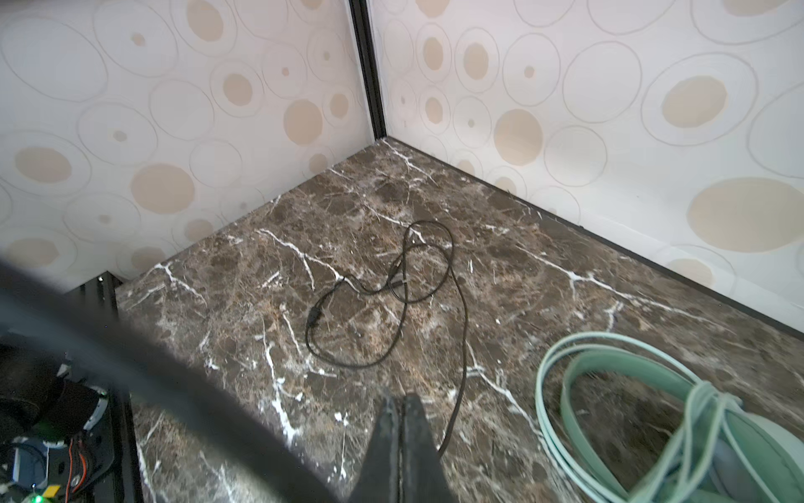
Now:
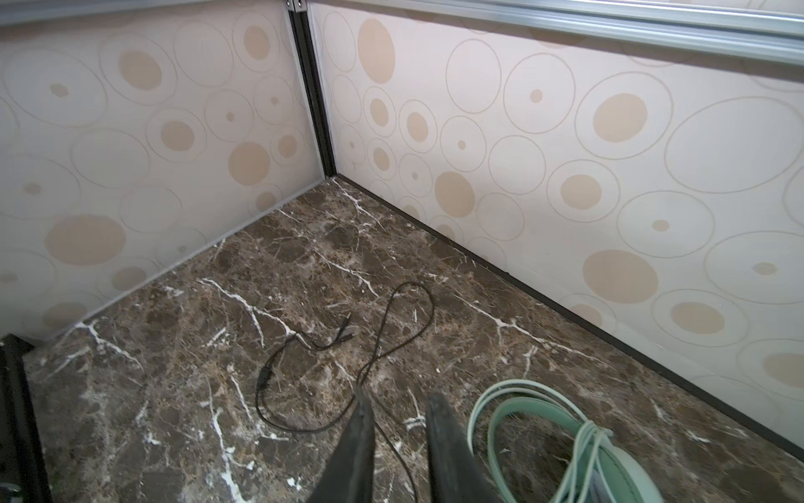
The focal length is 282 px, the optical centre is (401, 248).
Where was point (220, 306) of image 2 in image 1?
[275, 252]
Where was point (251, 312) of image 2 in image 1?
[303, 259]
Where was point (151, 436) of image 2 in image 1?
[211, 362]
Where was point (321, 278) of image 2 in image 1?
[371, 229]
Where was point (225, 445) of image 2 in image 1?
[276, 376]
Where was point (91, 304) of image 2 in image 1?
[168, 251]
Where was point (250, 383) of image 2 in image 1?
[301, 322]
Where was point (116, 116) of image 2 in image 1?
[185, 67]
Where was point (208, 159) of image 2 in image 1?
[265, 115]
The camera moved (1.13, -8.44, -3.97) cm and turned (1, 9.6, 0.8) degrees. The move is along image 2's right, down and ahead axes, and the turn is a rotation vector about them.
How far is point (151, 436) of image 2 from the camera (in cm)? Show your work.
In image 1: (211, 362)
Lens distortion: small, but non-square pixels can throw off triangulation
Depth by eye: about 41.2 cm
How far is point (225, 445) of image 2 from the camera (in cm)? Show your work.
In image 1: (276, 376)
Lens distortion: small, but non-square pixels can throw off triangulation
Depth by eye: about 40.4 cm
